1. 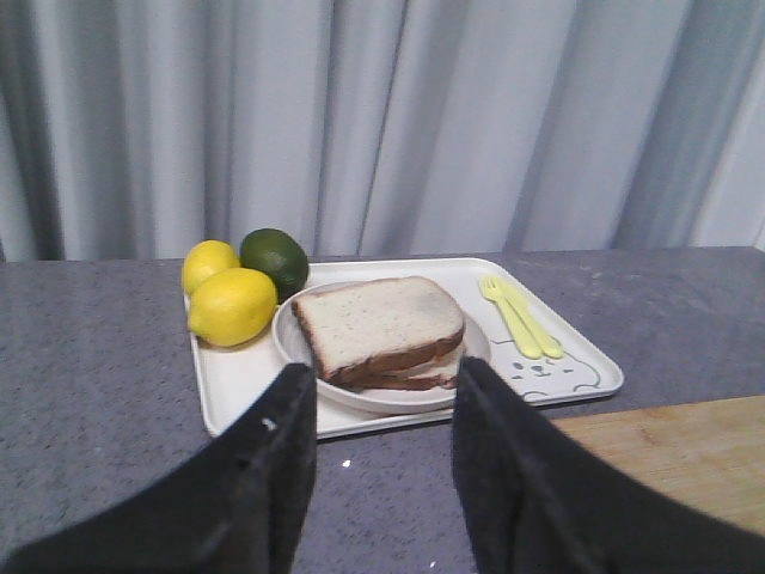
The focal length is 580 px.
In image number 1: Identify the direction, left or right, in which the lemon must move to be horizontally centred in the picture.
Right.
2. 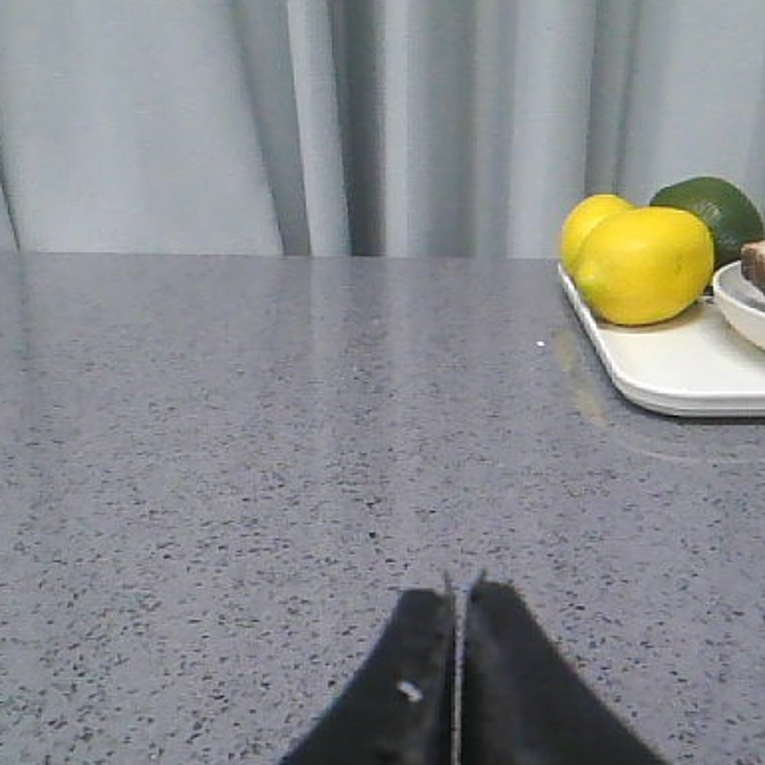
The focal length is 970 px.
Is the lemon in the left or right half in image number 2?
Right.
